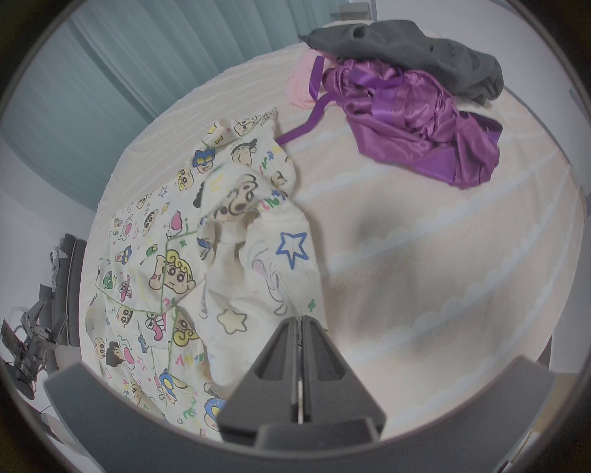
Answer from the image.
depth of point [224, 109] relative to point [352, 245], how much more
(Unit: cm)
17.7 cm
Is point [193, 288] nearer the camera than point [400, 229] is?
Nope
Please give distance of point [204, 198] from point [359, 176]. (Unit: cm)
16.2 cm
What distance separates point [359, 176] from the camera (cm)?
15.3 cm
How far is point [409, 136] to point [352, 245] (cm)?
14.5 cm
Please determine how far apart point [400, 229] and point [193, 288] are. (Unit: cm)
22.2 cm
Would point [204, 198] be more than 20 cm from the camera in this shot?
Nope
